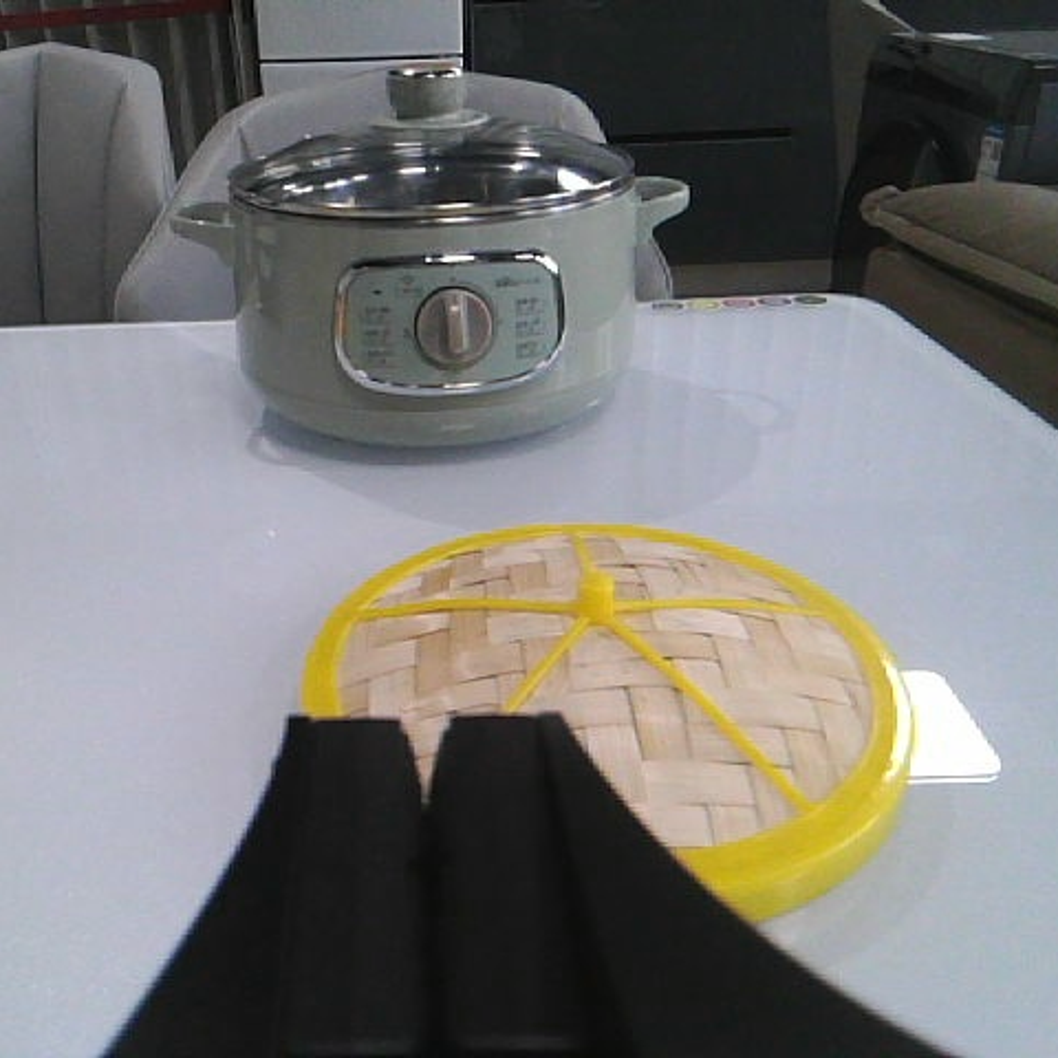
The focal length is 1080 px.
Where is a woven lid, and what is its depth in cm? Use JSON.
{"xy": [737, 704], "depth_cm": 36.1}
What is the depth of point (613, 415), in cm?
67.0
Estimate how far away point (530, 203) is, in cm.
55.6
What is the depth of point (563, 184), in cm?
58.9
